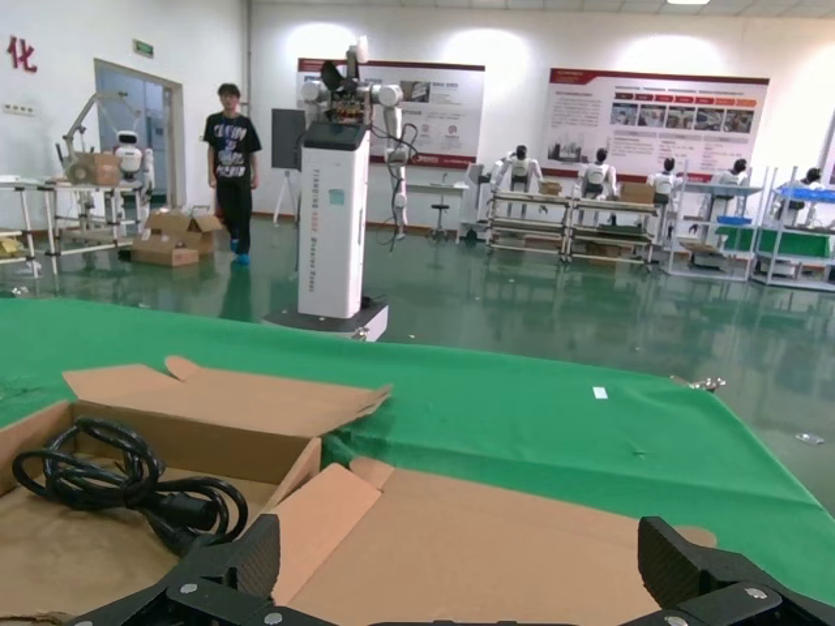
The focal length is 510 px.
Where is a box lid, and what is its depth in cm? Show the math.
Location: (277, 404)
Edges: (67, 372), (364, 414)
Span in the image = √((364 - 67)² + (414 - 372)²) = 300 px
Physical span ≈ 31.8 cm
Depth = focal length · physical span / span in the image = 510 · 31.8 / 300 = 54.1 cm
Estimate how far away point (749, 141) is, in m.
5.977
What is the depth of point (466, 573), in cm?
35.2
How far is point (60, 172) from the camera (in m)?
4.844
